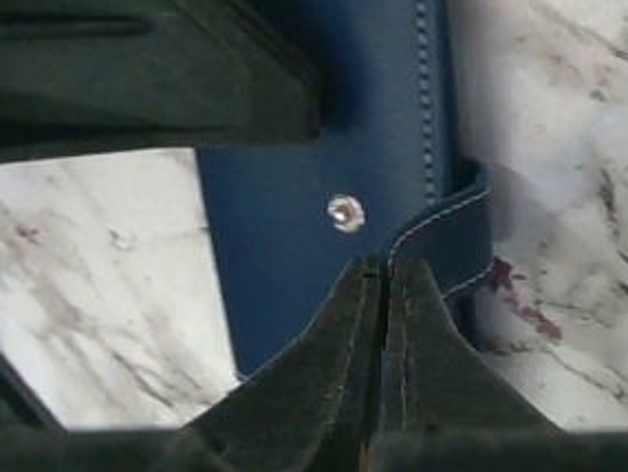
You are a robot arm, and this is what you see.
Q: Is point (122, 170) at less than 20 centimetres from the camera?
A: No.
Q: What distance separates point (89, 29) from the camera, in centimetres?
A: 16.2 centimetres.
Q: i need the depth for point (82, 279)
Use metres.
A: 0.316 metres.
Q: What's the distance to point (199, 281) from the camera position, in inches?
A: 10.6 inches.
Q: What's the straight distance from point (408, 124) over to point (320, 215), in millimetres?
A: 34 millimetres.
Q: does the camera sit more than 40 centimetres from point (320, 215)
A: No.
